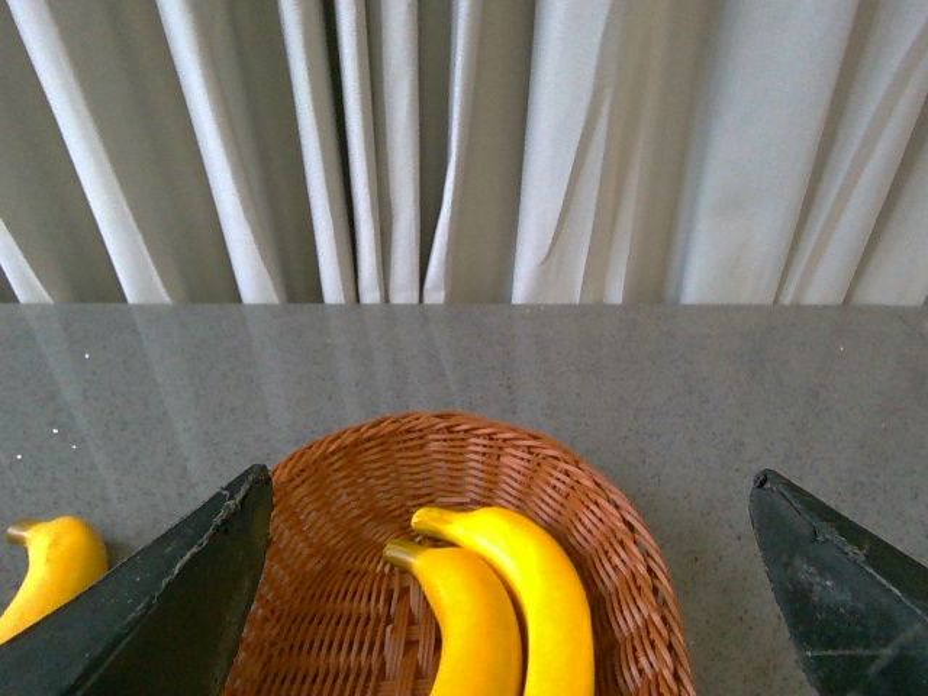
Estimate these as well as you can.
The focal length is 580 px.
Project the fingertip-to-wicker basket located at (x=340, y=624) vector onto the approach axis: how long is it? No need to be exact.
5 inches.
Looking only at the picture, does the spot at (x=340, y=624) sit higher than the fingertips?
No.
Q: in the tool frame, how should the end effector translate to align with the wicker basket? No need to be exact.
Left: 3 inches / down: 9 inches.
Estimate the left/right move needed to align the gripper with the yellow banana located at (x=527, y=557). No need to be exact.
Right: 1 inch.
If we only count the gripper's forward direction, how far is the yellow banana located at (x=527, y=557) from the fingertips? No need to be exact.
6 inches.
